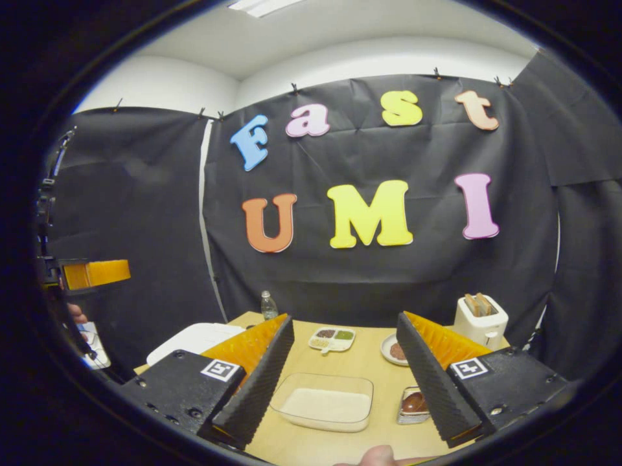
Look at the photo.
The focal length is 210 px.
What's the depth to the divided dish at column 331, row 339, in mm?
676 millimeters

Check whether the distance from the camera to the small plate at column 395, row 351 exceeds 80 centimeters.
No

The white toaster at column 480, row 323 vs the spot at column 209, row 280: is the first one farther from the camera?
No

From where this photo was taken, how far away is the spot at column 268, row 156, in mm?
1025 millimeters

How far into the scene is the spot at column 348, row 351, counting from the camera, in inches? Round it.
23 inches

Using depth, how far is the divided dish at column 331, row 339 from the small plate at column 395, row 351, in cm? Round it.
25 centimeters

